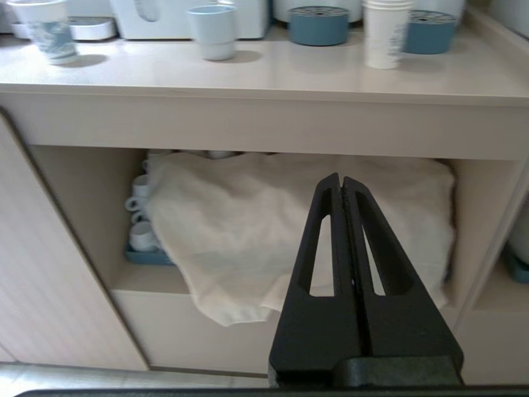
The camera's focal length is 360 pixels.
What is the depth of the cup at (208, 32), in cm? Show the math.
True size ≈ 7.1 cm
Endpoints: (191, 33), (236, 32)
Apparent size = sqrt((236 - 191)^2 + (33 - 32)^2) = 45 px
Depth = focal length * true size / apparent size = 360 * 7.1 / 45 = 56.8 cm
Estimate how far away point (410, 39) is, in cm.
63.1
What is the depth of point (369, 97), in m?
0.501
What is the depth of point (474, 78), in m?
0.544
